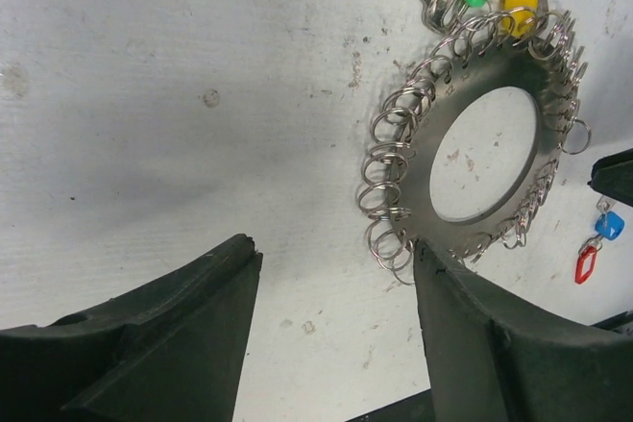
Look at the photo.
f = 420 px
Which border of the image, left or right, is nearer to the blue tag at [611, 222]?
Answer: right
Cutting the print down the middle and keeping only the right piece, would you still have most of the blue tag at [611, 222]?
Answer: yes
